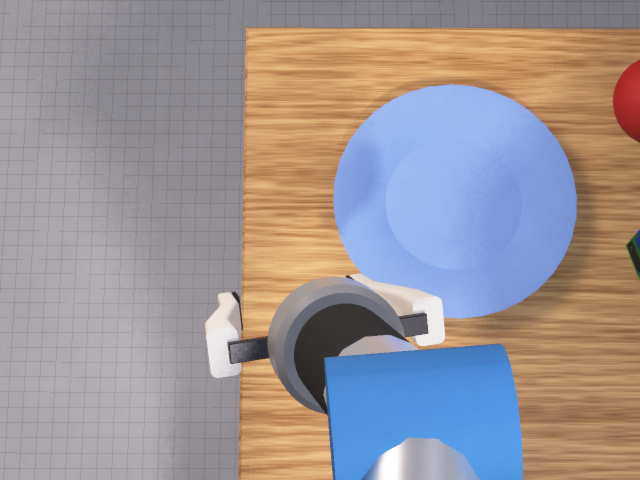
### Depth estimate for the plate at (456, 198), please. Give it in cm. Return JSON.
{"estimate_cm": 99.0}

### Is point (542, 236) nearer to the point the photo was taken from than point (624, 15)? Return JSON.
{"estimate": true}

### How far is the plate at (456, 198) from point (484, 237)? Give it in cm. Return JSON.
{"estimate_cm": 3.5}

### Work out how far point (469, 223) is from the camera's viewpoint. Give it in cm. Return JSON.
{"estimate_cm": 98.6}

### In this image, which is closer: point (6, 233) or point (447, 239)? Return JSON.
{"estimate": "point (447, 239)"}

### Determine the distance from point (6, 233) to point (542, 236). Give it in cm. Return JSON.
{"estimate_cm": 88.9}

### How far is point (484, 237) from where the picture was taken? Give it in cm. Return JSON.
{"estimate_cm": 98.3}

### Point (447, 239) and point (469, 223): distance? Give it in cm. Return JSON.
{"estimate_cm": 2.0}

